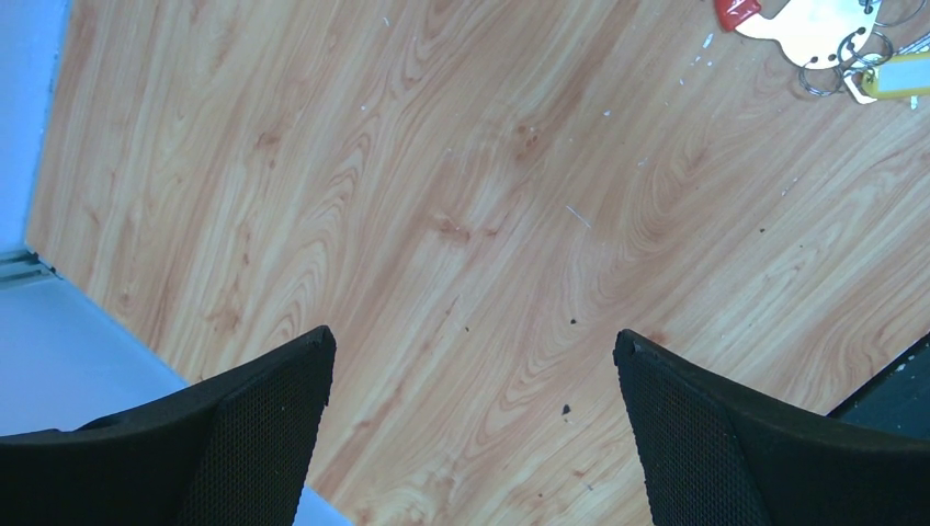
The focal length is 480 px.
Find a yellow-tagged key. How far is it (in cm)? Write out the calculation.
Position in the image: (896, 79)
Opposite edges: (894, 58), (898, 97)
Size in the image = sqrt((898 - 894)^2 + (97 - 58)^2) = 39 px
Real size: about 2.1 cm
Distance from the camera = focal length * real size / size in the image = 480 * 2.1 / 39 = 25.8 cm
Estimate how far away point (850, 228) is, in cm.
28.4
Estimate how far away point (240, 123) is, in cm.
40.7
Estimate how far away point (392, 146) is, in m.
0.367
